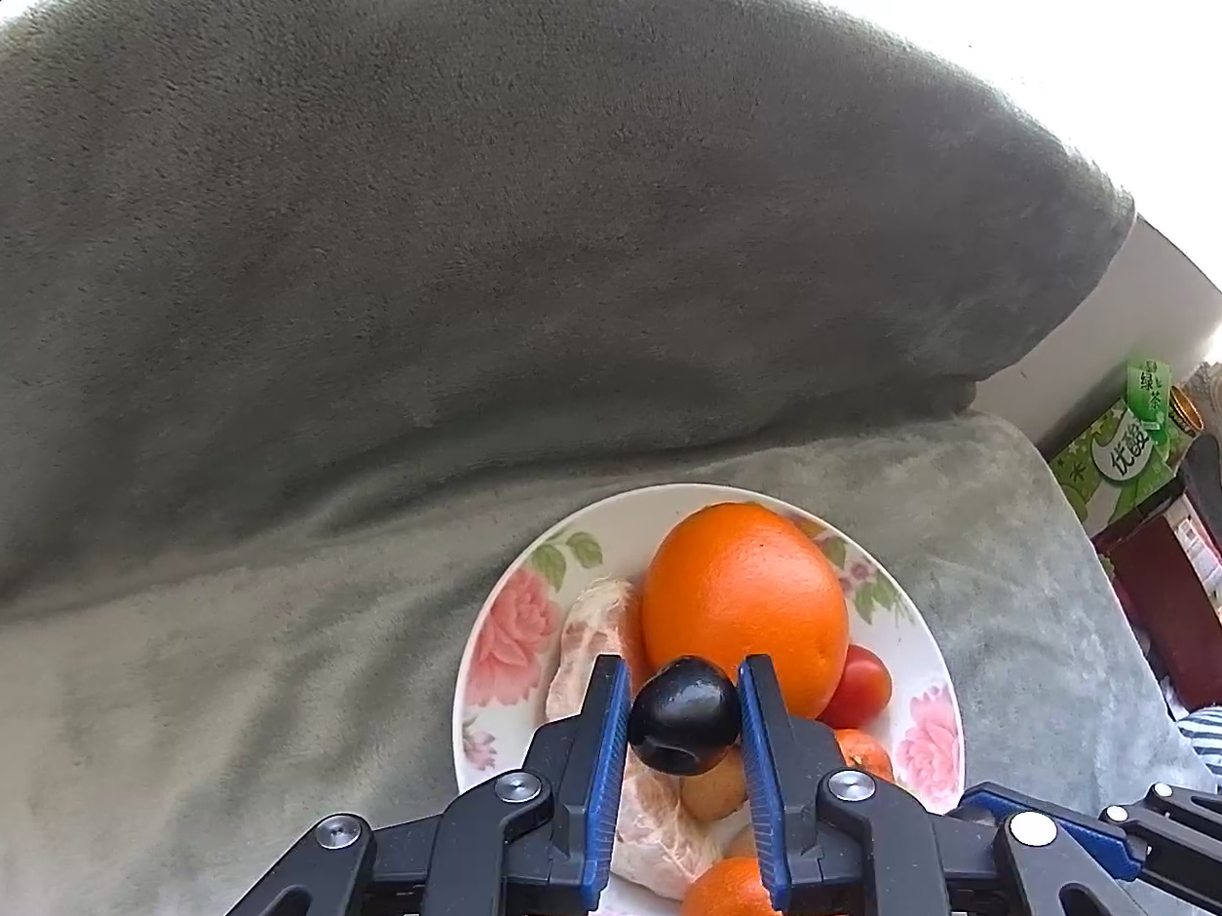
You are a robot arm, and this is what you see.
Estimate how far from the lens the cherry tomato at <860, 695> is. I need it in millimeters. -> Approx. 196 millimeters.
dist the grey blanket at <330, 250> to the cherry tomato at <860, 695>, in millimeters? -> Approx. 216 millimeters.
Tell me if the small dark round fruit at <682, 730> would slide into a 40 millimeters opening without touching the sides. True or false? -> True.
